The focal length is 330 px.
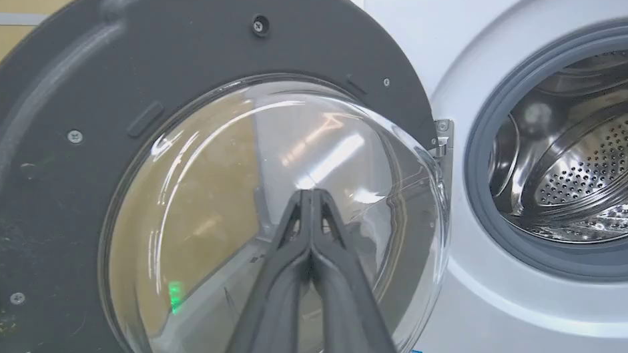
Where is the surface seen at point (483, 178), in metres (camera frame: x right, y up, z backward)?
(0.235, -0.003, -0.452)

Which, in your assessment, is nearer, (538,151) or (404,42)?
(404,42)

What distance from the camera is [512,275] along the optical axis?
0.482m

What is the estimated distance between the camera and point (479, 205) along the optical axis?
18.40 inches

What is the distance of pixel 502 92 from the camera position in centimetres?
41.1

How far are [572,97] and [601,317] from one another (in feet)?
1.442

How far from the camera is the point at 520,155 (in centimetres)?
74.9

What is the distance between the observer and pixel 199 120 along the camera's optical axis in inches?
9.02

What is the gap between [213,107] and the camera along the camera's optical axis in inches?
9.16

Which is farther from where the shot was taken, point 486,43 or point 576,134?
point 576,134

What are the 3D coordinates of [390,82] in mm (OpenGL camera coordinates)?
(77, 96, -332)

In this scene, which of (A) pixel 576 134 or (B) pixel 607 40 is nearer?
(B) pixel 607 40

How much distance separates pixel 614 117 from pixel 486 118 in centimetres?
42.0

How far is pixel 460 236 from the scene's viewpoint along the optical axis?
19.31 inches

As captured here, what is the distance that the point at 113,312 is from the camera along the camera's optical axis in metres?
0.214

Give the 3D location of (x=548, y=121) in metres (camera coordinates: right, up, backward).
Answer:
(0.517, 0.122, -0.706)

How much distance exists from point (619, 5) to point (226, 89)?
1.419 ft

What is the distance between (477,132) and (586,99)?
1.345 feet

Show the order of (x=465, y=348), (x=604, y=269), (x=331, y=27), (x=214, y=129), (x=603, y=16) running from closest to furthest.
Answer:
1. (x=214, y=129)
2. (x=331, y=27)
3. (x=603, y=16)
4. (x=604, y=269)
5. (x=465, y=348)

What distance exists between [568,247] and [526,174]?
32.8cm

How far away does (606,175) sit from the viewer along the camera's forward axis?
0.642 metres

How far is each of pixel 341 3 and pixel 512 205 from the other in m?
0.713

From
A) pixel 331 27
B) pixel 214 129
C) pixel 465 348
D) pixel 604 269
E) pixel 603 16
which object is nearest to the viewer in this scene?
pixel 214 129
